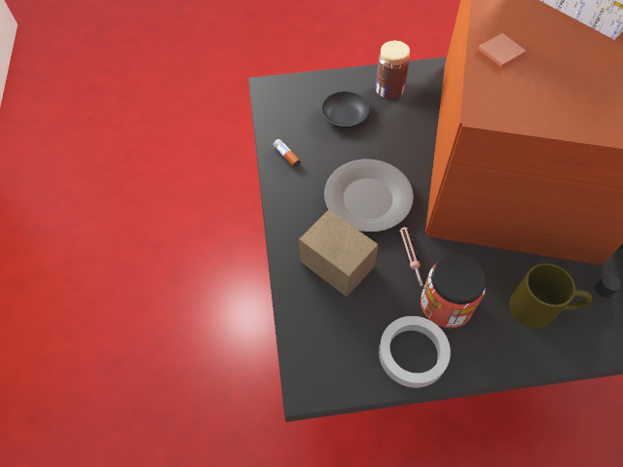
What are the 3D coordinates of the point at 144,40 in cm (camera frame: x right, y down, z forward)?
(-64.8, -75.0, 215.5)

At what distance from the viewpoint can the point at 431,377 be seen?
812 mm

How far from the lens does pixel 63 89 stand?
79.71 inches

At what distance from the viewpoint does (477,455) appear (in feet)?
4.447

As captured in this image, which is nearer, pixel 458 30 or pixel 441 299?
pixel 441 299

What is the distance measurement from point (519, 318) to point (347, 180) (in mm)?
378

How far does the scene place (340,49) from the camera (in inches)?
83.24

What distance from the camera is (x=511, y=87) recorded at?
29.96 inches

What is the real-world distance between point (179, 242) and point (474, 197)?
106.0 cm

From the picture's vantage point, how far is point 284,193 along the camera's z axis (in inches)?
40.02

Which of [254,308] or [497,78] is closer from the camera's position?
[497,78]

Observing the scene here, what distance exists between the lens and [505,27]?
2.704ft

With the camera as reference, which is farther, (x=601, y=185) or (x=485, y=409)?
(x=485, y=409)

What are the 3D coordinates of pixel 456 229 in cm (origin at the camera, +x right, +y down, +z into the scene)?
(24.1, -0.7, 92.8)

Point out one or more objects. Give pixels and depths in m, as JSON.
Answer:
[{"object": "cap", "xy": [607, 286], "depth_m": 0.879}, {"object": "mug", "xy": [547, 290], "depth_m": 0.888}]

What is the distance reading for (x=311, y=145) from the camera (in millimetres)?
1074

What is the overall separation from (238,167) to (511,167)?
1.179 m

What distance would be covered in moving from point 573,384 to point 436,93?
33.70 inches
